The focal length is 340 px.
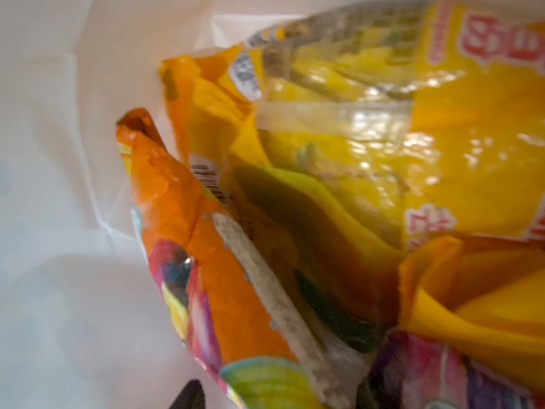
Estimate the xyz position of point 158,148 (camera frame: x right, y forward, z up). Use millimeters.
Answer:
(-33, 100, 15)

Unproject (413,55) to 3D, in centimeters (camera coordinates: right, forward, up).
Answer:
(3.1, 7.3, 3.1)

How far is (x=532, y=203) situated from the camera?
2.82 inches

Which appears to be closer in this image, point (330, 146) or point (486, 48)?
point (486, 48)

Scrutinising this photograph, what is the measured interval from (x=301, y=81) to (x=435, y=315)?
65 mm

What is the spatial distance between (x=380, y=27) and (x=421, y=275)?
5.6 centimetres

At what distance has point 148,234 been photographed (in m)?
0.093

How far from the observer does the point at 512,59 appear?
0.066 m

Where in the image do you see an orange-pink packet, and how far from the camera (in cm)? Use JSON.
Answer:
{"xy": [194, 263], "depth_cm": 8.3}

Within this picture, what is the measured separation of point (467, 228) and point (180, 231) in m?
0.071

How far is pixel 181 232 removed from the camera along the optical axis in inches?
3.42

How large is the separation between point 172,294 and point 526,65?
92 millimetres

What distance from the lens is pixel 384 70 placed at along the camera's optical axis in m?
0.077

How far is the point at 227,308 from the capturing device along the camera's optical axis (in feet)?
0.257

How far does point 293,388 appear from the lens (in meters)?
0.071

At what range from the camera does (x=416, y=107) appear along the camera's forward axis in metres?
0.075
